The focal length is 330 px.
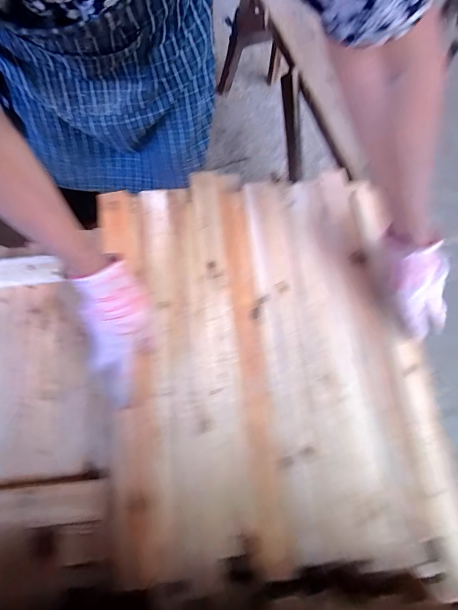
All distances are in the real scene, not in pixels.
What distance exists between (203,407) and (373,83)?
16.14 inches

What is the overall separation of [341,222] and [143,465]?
1.429 ft

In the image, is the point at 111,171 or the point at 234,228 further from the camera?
the point at 111,171

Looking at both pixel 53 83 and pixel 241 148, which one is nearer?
pixel 53 83

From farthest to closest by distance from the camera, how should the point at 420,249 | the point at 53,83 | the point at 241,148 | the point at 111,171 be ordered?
the point at 241,148
the point at 111,171
the point at 53,83
the point at 420,249

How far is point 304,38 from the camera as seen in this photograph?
80.1 centimetres

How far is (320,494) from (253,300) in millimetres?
247

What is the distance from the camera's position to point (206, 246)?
49.8 centimetres

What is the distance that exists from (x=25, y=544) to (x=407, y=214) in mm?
624

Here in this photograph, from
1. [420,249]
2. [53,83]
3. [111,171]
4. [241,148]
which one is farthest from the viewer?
[241,148]

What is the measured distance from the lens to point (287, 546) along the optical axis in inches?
17.37

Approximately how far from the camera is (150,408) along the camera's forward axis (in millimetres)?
444

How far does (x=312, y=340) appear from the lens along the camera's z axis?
18.78 inches

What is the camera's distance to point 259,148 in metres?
1.23

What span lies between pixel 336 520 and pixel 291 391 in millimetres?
147

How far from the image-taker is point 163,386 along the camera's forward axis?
1.486 ft

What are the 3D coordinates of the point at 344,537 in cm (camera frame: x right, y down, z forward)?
(13.0, 26.3, 44.5)

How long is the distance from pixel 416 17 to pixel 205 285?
1.184ft

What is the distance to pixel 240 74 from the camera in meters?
1.25

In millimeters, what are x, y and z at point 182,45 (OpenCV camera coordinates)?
(-68, -386, 439)

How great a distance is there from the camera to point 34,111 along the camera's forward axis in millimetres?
505

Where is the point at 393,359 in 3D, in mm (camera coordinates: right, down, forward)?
(220, 68, 491)

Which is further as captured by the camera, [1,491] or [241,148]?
[241,148]
